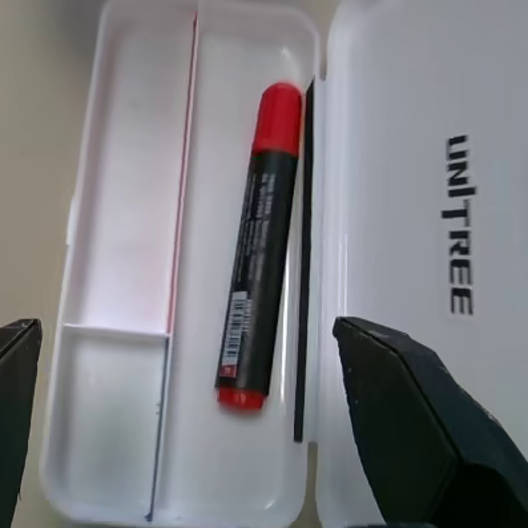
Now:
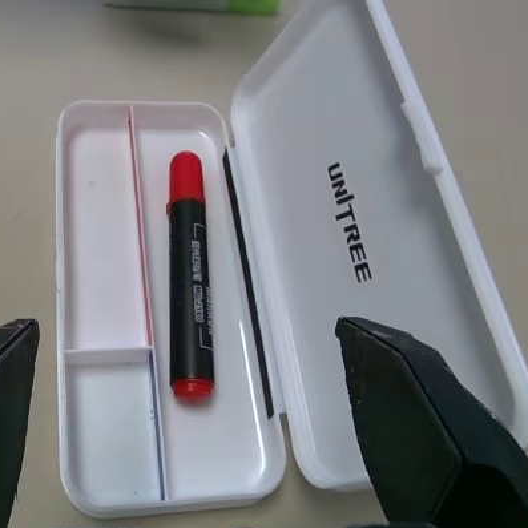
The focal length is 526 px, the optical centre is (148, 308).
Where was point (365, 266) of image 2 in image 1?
[465, 294]
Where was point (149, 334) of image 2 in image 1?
[170, 316]
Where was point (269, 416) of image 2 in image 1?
[296, 440]
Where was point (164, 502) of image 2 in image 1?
[151, 518]
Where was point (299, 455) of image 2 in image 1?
[321, 495]
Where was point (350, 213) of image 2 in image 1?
[463, 213]
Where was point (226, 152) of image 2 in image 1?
[313, 85]
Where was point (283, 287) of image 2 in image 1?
[348, 283]
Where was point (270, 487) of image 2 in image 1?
[279, 521]
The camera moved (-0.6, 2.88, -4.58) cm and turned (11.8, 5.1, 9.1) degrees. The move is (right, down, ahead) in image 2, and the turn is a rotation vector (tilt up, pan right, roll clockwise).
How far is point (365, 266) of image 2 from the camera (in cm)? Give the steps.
Match in image 1: (465, 294)
Lens distortion: small
With the camera's turn undone = (465, 294) rotated by (-11.8, -5.1, -9.1) degrees = (409, 356)
Parallax in y = 356 - 266 = 90 px
Pixels from centre = 356 - 308 = 48 px
Depth = (focal length · move down - pixels from centre · move ahead) / parallax = (526 · 2.88 - 48 · (-4.58)) / 90 = (1514.88 - (-219.84)) / 90 = 1734.72 / 90 = 19.3 cm
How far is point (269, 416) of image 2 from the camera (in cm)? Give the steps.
Match in image 1: (296, 440)
Lens distortion: small
With the camera's turn undone = (296, 440) rotated by (-11.8, -5.1, -9.1) degrees = (284, 535)
Parallax in y = 535 - 416 = 119 px
Pixels from centre = 535 - 308 = 227 px
Depth = (focal length · move down - pixels from centre · move ahead) / parallax = (526 · 2.88 - 227 · (-4.58)) / 119 = (1514.88 - (-1039.66)) / 119 = 2554.54 / 119 = 21.5 cm
